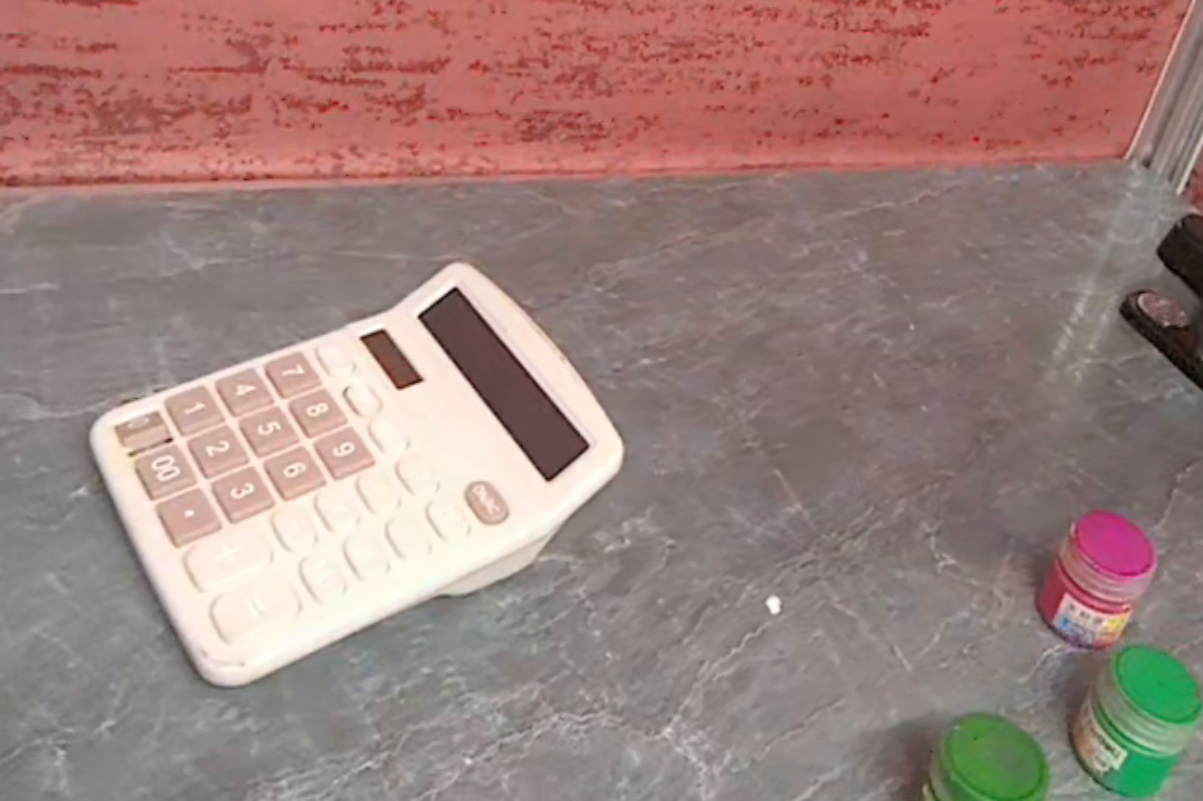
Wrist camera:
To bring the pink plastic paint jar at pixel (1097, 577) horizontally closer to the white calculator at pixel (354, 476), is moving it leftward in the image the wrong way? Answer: no
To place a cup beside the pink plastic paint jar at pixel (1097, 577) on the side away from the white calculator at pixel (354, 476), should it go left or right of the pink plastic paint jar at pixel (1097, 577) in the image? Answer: right
